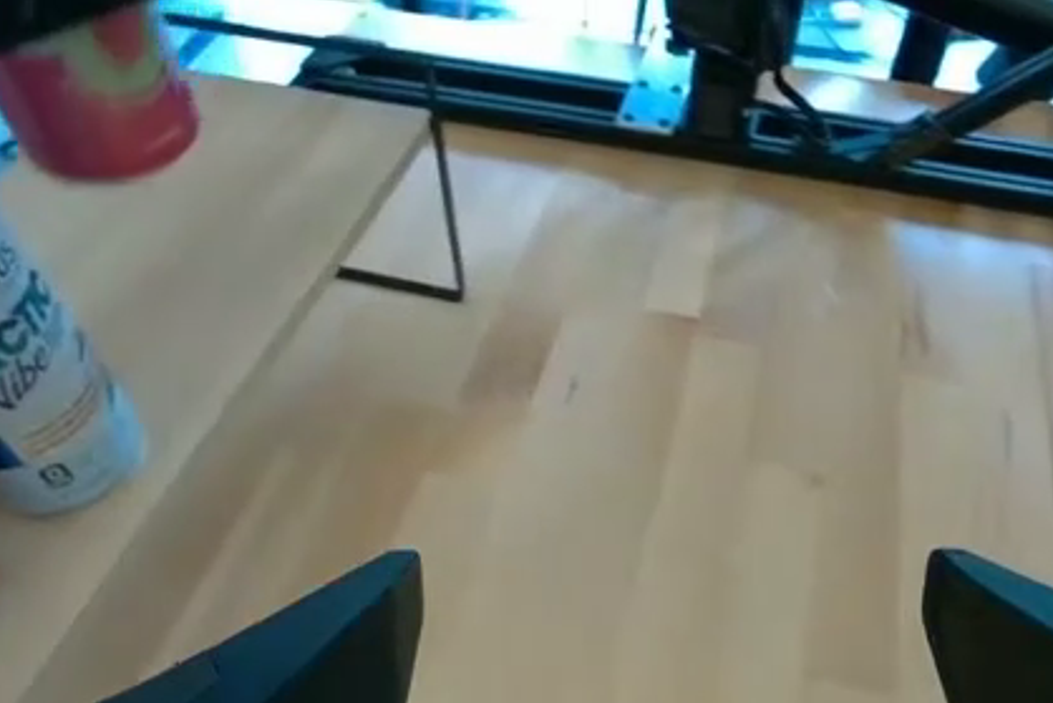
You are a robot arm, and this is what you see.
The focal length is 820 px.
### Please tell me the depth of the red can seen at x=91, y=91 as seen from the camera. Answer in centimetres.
Looks like 26.4 centimetres.

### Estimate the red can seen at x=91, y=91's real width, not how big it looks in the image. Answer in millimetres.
Approximately 56 millimetres.

